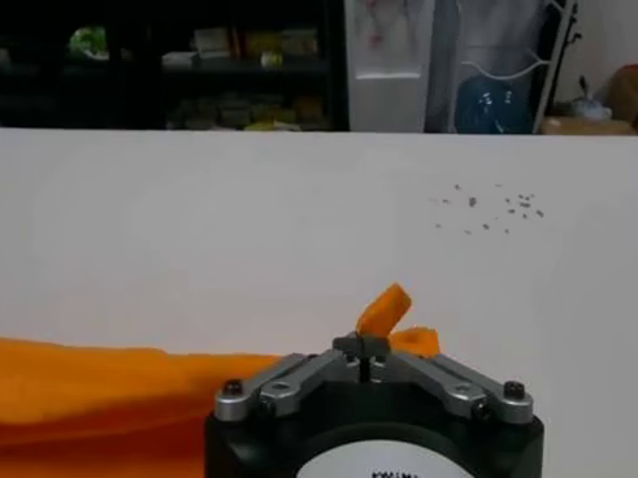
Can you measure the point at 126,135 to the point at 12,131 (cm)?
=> About 20.2 cm.
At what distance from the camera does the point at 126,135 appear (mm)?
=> I'd say 646 mm.
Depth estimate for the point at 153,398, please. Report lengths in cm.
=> Roughly 25.8 cm.
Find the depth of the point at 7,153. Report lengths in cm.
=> About 63.9 cm from the camera.
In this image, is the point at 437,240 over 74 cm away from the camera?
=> nope
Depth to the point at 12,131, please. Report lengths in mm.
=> That's 689 mm.
